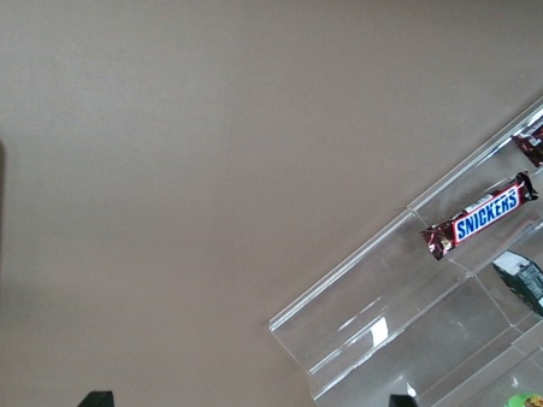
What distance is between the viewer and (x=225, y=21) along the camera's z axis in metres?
0.581

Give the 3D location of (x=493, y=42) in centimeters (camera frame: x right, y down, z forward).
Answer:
(26.3, -19.0, 57.0)

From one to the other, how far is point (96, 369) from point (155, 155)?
0.288 m

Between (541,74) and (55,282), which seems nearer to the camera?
(541,74)

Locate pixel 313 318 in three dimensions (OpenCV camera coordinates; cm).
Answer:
(5.4, 14.7, 60.2)

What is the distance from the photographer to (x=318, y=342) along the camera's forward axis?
60.1cm

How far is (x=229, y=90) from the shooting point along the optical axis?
0.589 m

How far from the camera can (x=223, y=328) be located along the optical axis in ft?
2.002

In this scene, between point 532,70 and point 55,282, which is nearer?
point 532,70

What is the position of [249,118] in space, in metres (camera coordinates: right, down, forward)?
(-0.026, -0.103, 0.590)

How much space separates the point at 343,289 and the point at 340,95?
24.0 cm

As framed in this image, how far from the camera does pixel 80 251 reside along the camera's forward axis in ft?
2.011

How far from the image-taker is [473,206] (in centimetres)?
51.9

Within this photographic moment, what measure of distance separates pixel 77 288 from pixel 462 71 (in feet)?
1.795

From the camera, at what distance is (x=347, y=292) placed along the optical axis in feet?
1.955

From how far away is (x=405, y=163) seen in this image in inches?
23.11

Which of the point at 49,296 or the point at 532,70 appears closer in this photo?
the point at 532,70

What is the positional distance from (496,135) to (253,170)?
0.300m

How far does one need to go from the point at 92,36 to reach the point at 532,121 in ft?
1.729

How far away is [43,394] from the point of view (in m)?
0.631

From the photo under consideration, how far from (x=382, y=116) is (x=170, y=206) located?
0.284m
